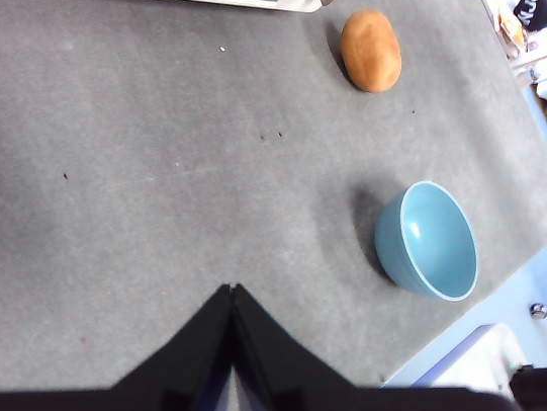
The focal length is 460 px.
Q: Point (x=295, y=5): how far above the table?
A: 3.6 centimetres
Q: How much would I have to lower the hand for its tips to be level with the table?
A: 20.4 centimetres
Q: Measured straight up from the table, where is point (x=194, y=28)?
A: 0.0 centimetres
